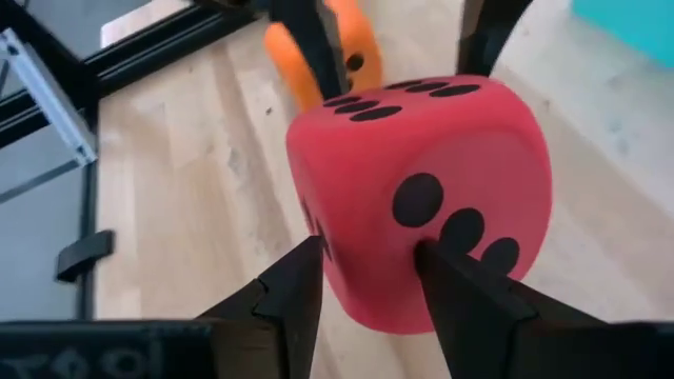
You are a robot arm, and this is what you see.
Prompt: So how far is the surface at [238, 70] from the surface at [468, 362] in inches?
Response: around 15.7 in

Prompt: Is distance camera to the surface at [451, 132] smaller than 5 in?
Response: yep

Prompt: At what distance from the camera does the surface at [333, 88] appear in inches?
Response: around 5.8 in

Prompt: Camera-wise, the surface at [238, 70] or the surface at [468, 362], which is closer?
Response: the surface at [468, 362]

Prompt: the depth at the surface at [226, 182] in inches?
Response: around 12.5 in

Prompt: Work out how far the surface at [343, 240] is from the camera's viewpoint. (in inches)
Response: around 3.9 in

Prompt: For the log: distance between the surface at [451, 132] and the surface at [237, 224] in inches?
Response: around 9.2 in

